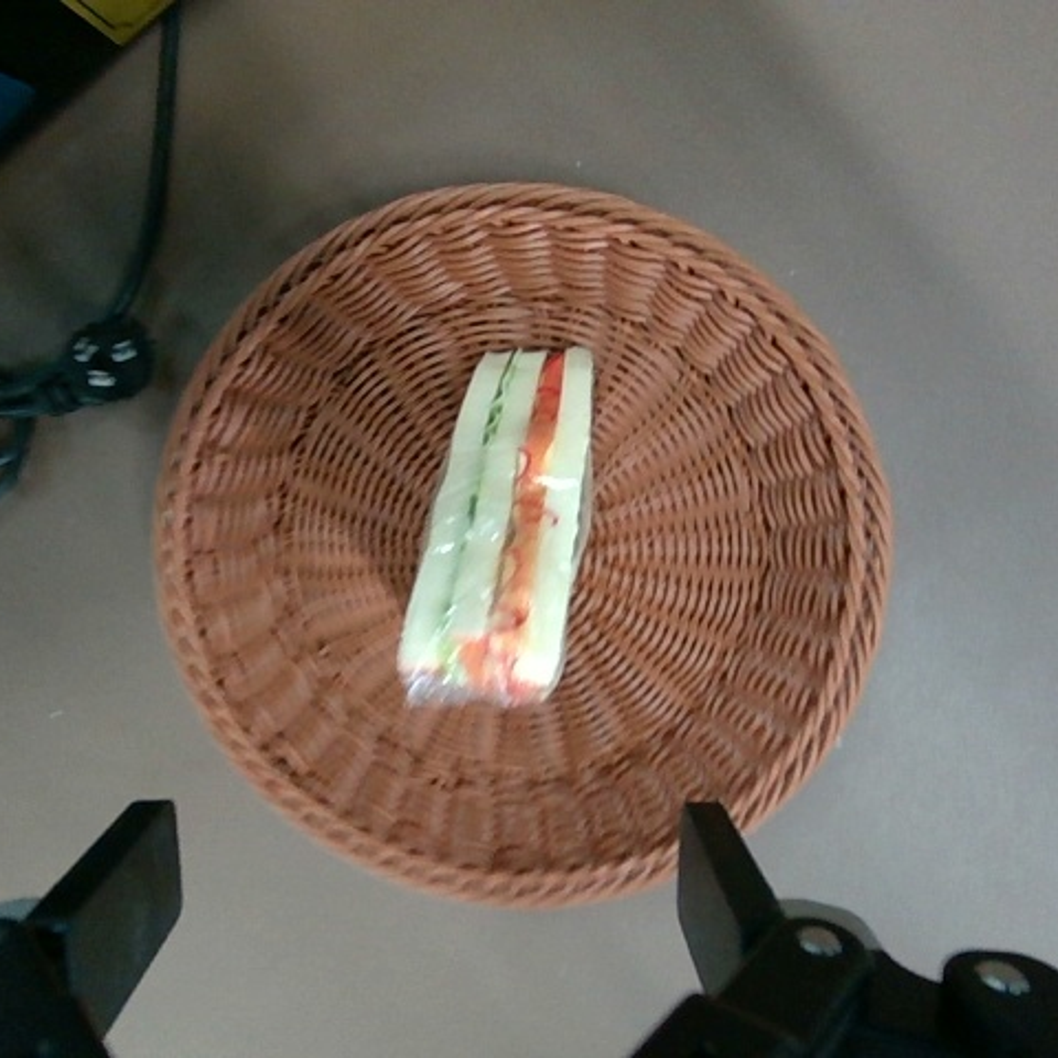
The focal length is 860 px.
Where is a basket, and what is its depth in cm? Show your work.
Position in the image: (715, 417)
Opposite edges: (212, 724), (833, 355)
Size in pixels = sqrt((833 - 212)^2 + (724 - 355)^2) = 722 px
Real size ≈ 28.9 cm
Depth = focal length * real size / size in pixels = 860 * 28.9 / 722 = 34.4 cm
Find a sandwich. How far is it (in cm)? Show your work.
Position in the image: (503, 523)
Opposite edges: (431, 512), (584, 541)
Size in pixels = sqrt((584 - 431)^2 + (541 - 512)^2) = 156 px
Real size ≈ 5.5 cm
Depth = focal length * real size / size in pixels = 860 * 5.5 / 156 = 30.3 cm
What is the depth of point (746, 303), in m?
0.313
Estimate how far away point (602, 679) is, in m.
0.384
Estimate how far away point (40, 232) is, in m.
0.387
